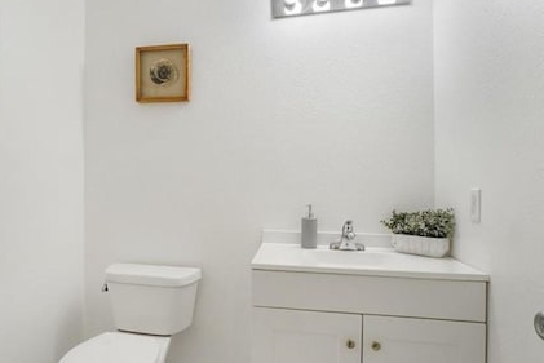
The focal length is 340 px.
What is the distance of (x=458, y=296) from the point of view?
1.14 metres

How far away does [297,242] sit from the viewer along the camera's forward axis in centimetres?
161

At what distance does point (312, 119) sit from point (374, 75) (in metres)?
0.32

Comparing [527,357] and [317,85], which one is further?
[317,85]

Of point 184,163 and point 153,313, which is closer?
point 153,313

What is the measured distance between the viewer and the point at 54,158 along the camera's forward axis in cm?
148

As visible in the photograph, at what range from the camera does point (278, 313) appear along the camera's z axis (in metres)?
1.18

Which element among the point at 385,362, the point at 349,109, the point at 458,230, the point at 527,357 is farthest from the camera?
the point at 349,109

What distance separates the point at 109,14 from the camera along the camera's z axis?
1.76 m

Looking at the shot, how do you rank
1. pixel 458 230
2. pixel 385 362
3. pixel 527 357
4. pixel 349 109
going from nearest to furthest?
pixel 527 357 → pixel 385 362 → pixel 458 230 → pixel 349 109

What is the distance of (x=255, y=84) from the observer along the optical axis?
1685 mm

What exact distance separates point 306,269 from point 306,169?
0.59m

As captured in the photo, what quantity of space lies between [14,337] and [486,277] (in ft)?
5.68

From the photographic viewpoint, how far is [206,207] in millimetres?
1644

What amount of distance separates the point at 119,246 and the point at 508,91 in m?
1.66

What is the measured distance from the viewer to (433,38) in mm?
1661

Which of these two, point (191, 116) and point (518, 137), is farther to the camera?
point (191, 116)

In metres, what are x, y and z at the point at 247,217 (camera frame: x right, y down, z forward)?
(-0.13, 0.18, 1.63)

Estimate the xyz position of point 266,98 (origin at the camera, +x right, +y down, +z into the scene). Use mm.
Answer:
(-42, -385, 1677)

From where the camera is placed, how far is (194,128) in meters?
1.68

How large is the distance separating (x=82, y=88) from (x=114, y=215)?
69cm

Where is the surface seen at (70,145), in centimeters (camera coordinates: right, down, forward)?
(-102, -18, 160)

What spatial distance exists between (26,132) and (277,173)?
3.68 feet
